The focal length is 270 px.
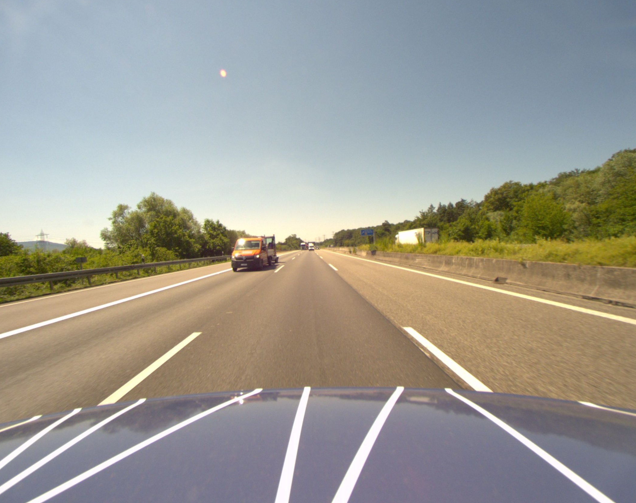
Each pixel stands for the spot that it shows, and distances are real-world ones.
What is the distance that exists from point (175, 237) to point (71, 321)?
1262 inches

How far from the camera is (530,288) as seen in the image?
348 inches

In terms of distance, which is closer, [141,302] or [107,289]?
[141,302]

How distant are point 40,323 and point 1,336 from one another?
954mm

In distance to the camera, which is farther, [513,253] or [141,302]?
[513,253]

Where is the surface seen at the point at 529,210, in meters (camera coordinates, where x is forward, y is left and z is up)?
(36.63, -27.29, 5.25)

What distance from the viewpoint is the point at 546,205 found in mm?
35535

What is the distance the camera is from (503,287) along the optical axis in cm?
970

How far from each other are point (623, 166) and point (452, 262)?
3747cm

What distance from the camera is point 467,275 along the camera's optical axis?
12145mm

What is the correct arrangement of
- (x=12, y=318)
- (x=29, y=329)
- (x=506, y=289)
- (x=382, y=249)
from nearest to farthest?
(x=29, y=329) → (x=12, y=318) → (x=506, y=289) → (x=382, y=249)

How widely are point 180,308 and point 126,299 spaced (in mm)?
3179

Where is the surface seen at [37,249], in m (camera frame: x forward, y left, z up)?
(15.23, 16.25, 0.14)

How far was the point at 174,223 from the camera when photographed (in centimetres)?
3759

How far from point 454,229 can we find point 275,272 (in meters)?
48.9

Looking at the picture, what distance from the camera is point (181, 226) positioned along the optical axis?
122 feet

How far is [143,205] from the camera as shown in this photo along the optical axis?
43.9m

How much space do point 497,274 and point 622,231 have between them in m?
26.7

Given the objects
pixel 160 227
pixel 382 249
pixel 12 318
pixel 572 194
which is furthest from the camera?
pixel 572 194

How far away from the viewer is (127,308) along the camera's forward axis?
7.91 meters

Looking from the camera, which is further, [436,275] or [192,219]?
[192,219]

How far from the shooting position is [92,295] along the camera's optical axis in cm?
1055

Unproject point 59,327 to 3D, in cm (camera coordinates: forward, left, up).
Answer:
(606, 594, -174)
